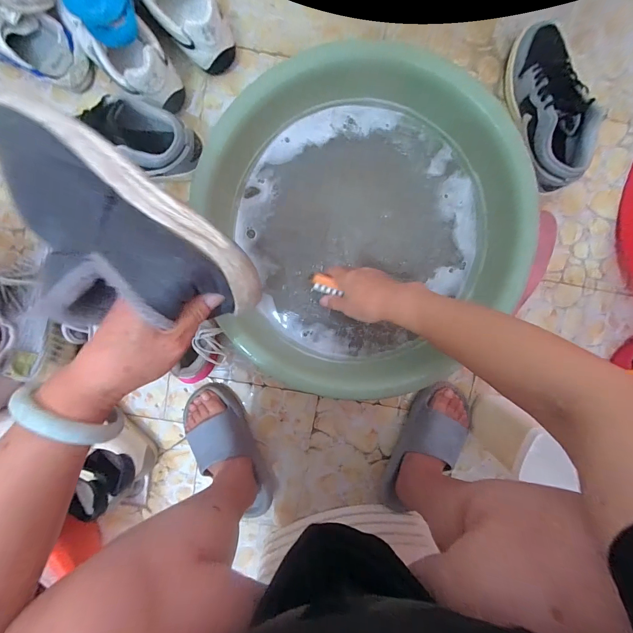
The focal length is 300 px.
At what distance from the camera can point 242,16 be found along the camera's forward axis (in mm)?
512

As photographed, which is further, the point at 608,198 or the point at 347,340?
the point at 608,198

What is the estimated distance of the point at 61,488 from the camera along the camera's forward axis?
0.228 meters

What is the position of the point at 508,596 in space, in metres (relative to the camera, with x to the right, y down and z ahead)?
(0.130, 0.189, 0.204)

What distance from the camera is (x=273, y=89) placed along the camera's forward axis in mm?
396

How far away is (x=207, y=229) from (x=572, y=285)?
655mm

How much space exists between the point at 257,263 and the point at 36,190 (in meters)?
0.277

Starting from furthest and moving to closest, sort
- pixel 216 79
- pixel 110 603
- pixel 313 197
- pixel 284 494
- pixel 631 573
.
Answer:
pixel 284 494, pixel 216 79, pixel 313 197, pixel 631 573, pixel 110 603

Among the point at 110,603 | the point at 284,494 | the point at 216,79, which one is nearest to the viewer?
the point at 110,603

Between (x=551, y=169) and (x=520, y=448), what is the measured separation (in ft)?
1.425

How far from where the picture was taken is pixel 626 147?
52.6cm

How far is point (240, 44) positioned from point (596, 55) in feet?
1.962

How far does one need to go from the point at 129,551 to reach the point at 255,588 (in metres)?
0.110

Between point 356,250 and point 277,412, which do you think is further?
point 277,412

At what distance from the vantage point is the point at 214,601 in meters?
0.224

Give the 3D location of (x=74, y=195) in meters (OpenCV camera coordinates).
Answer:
(-0.183, -0.091, 0.229)

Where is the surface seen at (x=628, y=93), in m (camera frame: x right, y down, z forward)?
(0.523, -0.374, 0.508)

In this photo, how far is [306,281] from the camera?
1.582 ft

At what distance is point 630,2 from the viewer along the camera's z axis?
50.1cm

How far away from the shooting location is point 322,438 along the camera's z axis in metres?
0.614

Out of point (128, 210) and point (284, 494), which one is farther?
point (284, 494)

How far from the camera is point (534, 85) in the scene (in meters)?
0.467

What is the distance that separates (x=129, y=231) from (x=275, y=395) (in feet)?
1.427
